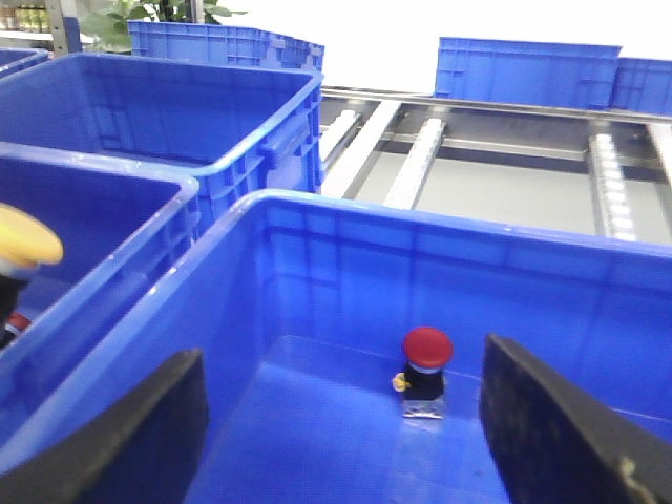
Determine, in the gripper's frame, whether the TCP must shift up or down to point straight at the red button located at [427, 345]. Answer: down
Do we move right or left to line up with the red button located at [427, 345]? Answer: right
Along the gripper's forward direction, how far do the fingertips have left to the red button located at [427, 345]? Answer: 236 mm
